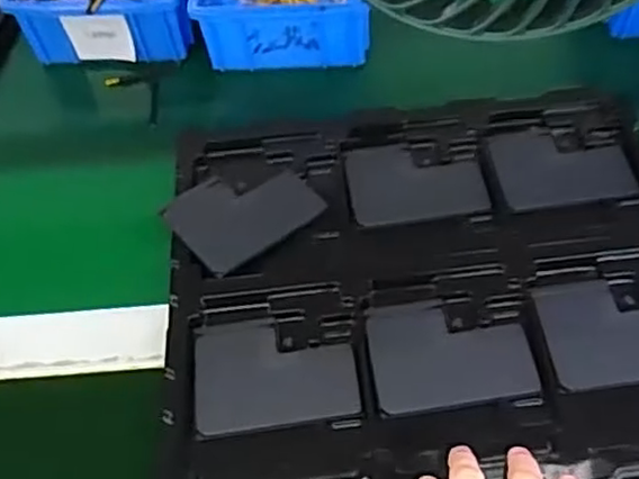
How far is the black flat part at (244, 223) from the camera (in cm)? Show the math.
Opposite edges: (187, 247), (300, 177)
Real span ≈ 8.7 cm
Span in pixels = √((300 - 187)² + (247 - 177)²) = 133 px
Focal length ≈ 750 px
Depth = focal length · real span / span in pixels = 750 · 8.7 / 133 = 49.1 cm
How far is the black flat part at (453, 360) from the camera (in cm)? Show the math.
Opposite edges: (371, 365), (528, 341)
Real span ≈ 9.1 cm
Span in pixels = √((528 - 371)² + (365 - 341)²) = 159 px
Depth = focal length · real span / span in pixels = 750 · 9.1 / 159 = 42.9 cm
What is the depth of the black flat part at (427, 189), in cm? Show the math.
Opposite edges: (348, 190), (481, 173)
Real span ≈ 9.1 cm
Span in pixels = √((481 - 348)² + (190 - 173)²) = 134 px
Depth = focal length · real span / span in pixels = 750 · 9.1 / 134 = 50.9 cm
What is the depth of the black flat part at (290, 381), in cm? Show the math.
Opposite edges: (194, 385), (355, 360)
Real span ≈ 9.2 cm
Span in pixels = √((355 - 194)² + (385 - 360)²) = 163 px
Depth = focal length · real span / span in pixels = 750 · 9.2 / 163 = 42.3 cm
